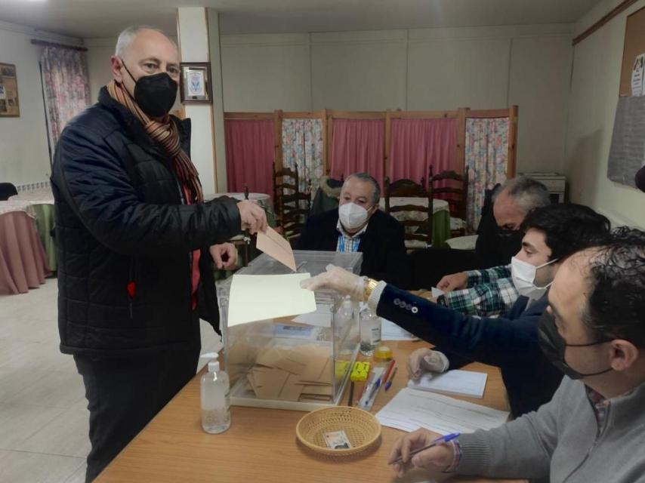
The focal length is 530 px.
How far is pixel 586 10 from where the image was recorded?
5637mm

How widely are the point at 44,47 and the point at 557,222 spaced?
7166mm

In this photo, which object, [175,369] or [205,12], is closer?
[175,369]

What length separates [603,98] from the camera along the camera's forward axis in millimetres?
4941

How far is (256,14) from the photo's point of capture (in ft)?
18.9

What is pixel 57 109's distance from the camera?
23.1ft

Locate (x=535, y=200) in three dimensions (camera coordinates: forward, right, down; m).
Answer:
(2.18, 0.87, -0.17)

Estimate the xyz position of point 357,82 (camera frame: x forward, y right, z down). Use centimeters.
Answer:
(702, 46, -210)

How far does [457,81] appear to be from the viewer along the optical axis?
678 centimetres

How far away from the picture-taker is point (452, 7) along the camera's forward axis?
18.0 feet

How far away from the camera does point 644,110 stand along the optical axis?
369 centimetres

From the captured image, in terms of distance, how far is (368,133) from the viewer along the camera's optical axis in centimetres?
586

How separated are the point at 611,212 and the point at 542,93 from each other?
268 cm

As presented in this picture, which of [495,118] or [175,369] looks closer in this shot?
[175,369]

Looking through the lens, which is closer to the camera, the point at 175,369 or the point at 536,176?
the point at 175,369

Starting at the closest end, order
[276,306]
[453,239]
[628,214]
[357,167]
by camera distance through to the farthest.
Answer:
[276,306]
[628,214]
[453,239]
[357,167]

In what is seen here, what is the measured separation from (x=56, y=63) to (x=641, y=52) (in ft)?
21.8

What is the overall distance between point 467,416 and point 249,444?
1.76 ft

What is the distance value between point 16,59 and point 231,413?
6.70 metres

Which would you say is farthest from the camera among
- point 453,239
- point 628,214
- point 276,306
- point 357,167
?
point 357,167

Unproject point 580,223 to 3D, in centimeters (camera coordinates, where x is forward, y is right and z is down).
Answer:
(149, 72, -5)

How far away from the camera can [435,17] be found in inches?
238

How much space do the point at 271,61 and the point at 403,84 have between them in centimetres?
180
